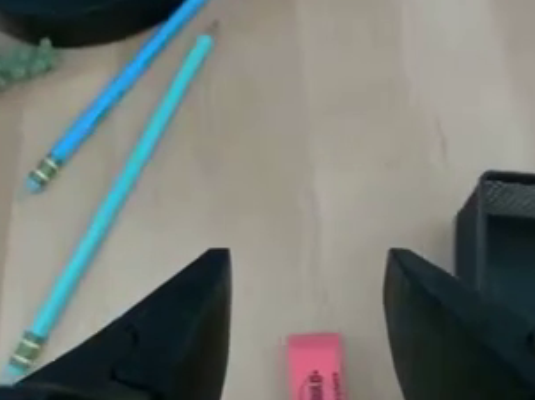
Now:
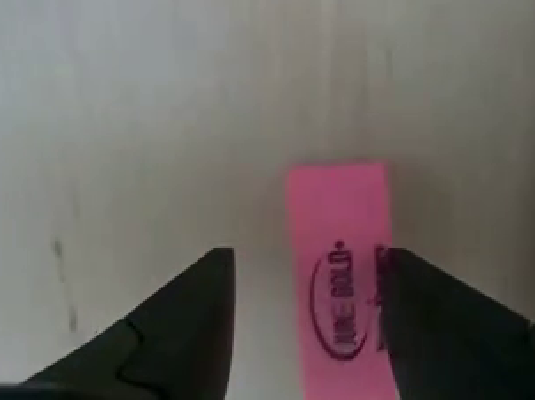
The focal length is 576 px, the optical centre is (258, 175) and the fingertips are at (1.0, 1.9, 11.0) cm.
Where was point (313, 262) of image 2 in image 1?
[301, 384]
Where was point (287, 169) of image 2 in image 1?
[286, 337]
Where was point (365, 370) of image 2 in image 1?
out of view
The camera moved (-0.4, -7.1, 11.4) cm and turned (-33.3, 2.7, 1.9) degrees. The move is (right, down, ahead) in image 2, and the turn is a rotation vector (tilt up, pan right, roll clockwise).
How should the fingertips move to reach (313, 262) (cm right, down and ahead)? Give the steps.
In image 1: (301, 384)
Lens distortion: small
Corrected for the turn = (301, 384) rotated by (33.3, -2.7, -1.9) degrees = (273, 37)
Disparity in y = 37 - 262 = -225 px
Pixels from centre = 37 - 175 = -138 px
Depth = (focal length * move down - pixels from centre * move ahead) / disparity = (576 * (-7.1) - (-138) * 11.4) / (-225) = (-4089.6 - (-1573.2)) / (-225) = -2516.4 / (-225) = 11.2 cm
Right of the camera = (x - centre x) * depth / focal length = (313 - 258) * 11.2 / 576 = 1.1 cm
Down from the camera = (y - centre y) * depth / focal length = (262 - 175) * 11.2 / 576 = 1.7 cm
From the fingertips = (right, down, depth) - fingertips = (1.1, 1.7, 11.2) - (1.0, 1.9, 11.0) = (0.1, -0.2, 0.2) cm
Between the fingers? yes
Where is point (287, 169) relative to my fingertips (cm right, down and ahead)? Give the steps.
In image 1: (286, 337)
Lens distortion: small
Corrected for the turn = (286, 337) rotated by (33.3, -2.7, -1.9) degrees = (258, -8)
Disparity in y = -8 - 169 = -177 px
Pixels from centre = -8 - 175 = -183 px
Depth = (focal length * move down - pixels from centre * move ahead) / disparity = (576 * (-7.1) - (-183) * 11.4) / (-177) = (-4089.6 - (-2086.2)) / (-177) = -2003.4 / (-177) = 11.3 cm
Right of the camera = (x - centre x) * depth / focal length = (287 - 258) * 11.3 / 576 = 0.6 cm
Down from the camera = (y - centre y) * depth / focal length = (169 - 175) * 11.3 / 576 = -0.1 cm
From the fingertips = (right, down, depth) - fingertips = (0.6, -0.1, 11.3) - (1.0, 1.9, 11.0) = (-0.4, -2.0, 0.3) cm
Between the fingers? maybe
